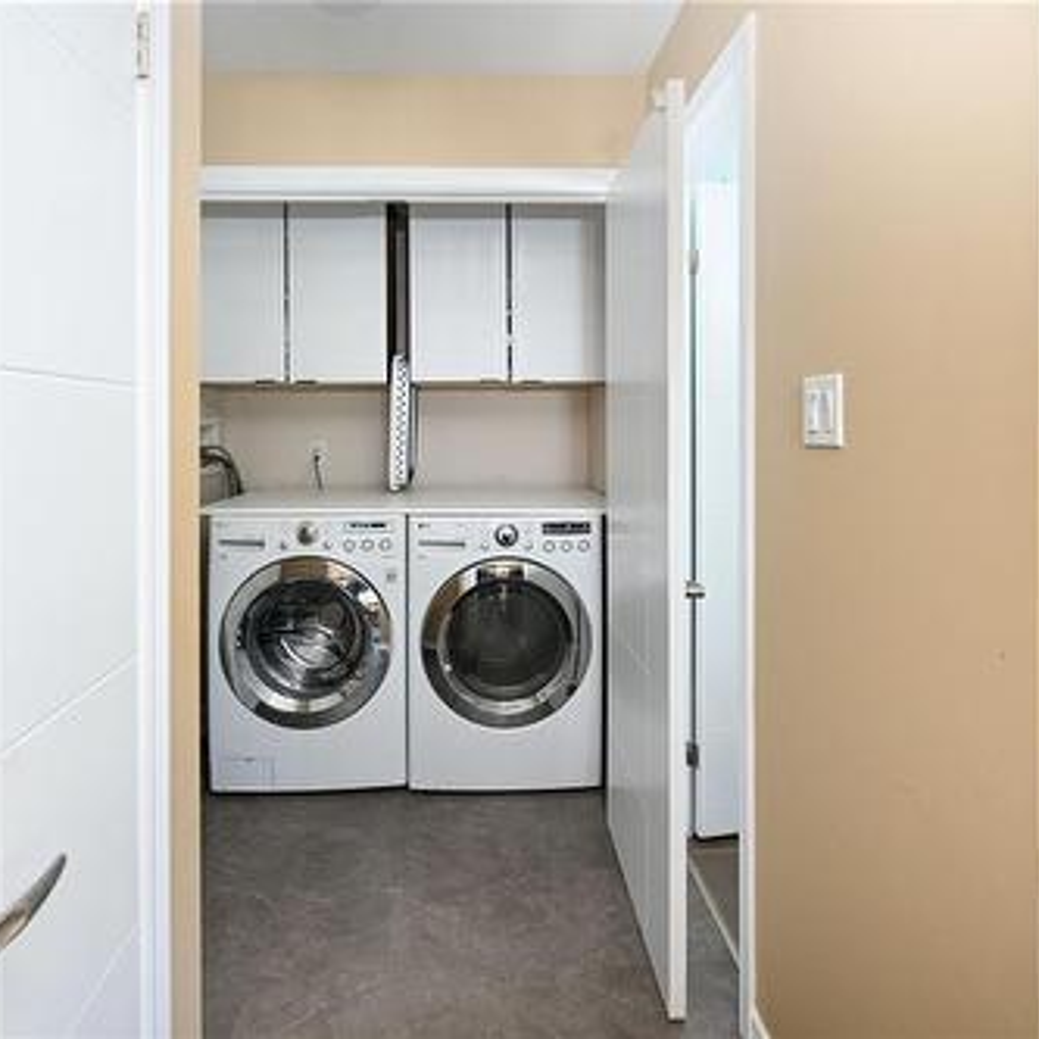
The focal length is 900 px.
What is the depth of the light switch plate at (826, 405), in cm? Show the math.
Opposite edges: (824, 373), (823, 449)
True span ≈ 12.0 cm
Span in the image = √((824 − 823)² + (449 − 373)²) = 76 px
Depth = focal length × true span ÷ span in the image = 900 × 12.0 ÷ 76 = 142.1 cm
